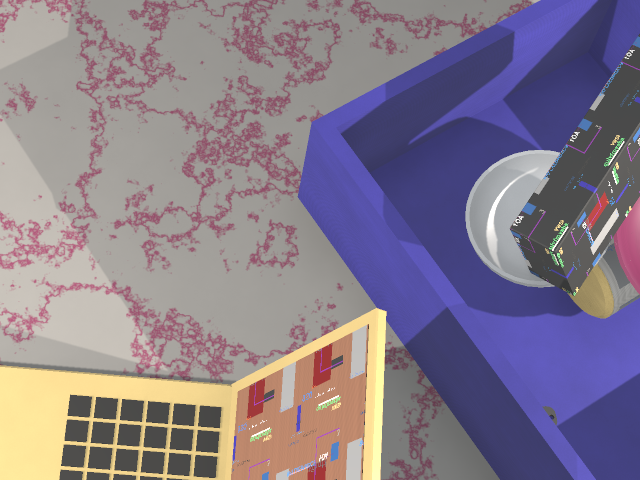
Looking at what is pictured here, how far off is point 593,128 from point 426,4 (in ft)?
0.986

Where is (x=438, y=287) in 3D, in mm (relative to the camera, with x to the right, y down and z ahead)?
(83, 33, 1116)

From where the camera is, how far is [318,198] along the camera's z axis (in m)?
1.230

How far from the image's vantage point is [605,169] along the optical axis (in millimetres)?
1093

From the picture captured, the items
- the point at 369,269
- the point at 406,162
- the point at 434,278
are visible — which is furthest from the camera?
the point at 406,162

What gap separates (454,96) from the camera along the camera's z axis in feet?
4.115

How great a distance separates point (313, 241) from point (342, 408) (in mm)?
239

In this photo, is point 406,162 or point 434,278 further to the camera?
point 406,162

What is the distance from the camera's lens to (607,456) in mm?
1199

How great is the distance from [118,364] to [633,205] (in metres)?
0.399

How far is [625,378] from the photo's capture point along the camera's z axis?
4.028ft

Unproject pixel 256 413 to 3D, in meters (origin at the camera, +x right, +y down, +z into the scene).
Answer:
(-0.045, 0.124, 1.140)

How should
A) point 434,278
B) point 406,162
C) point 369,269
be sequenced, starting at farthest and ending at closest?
point 406,162 → point 369,269 → point 434,278

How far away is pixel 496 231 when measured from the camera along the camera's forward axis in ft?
3.982

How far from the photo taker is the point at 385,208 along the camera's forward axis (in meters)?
1.139

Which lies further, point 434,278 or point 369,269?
point 369,269

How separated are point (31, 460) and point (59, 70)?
33.4cm

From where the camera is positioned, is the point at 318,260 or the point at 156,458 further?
the point at 318,260

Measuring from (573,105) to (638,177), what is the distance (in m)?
0.196

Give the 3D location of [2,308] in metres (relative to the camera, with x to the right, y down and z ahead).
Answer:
(-0.240, 0.052, 1.206)

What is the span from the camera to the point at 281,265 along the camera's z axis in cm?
124.4

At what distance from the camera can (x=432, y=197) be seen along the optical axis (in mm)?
1279

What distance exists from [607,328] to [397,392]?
6.92 inches
